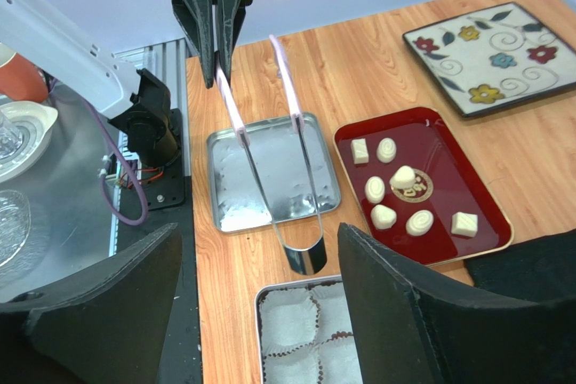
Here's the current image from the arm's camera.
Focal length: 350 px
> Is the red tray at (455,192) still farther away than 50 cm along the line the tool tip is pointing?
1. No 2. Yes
1
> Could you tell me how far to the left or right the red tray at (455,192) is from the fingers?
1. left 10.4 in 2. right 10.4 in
2
